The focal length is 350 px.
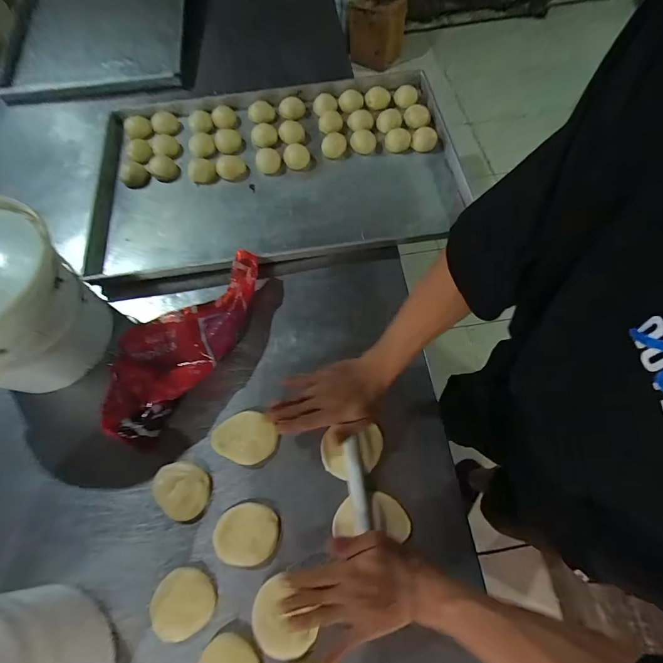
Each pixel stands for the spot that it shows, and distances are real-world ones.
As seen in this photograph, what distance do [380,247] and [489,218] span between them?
284 millimetres

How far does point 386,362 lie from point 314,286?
0.22 m

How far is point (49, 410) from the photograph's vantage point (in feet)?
1.88

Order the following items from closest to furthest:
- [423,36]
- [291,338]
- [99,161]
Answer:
[291,338], [99,161], [423,36]

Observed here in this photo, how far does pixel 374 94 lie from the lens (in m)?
0.78

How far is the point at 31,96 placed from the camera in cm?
83.5

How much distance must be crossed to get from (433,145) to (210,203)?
0.47m

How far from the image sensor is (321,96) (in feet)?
2.45

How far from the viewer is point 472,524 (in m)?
1.21

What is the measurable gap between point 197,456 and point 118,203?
1.715 ft

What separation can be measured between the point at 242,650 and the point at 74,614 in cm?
19.4

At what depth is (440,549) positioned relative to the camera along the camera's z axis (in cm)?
45.6

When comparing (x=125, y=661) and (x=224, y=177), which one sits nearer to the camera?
(x=125, y=661)

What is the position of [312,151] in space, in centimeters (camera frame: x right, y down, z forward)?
(-3.9, -37.2, 72.2)

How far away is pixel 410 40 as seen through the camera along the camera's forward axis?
7.279ft

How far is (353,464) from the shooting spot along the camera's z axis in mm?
469

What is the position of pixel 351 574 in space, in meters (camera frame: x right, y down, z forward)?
(0.023, 0.281, 0.403)

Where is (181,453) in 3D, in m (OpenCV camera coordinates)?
(-0.223, 0.181, 0.518)

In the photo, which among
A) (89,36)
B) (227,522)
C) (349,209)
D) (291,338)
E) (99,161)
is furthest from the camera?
(89,36)

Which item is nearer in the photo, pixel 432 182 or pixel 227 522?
pixel 227 522

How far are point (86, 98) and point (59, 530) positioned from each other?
0.93m

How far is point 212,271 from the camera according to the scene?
2.081ft

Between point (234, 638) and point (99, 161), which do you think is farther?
point (99, 161)
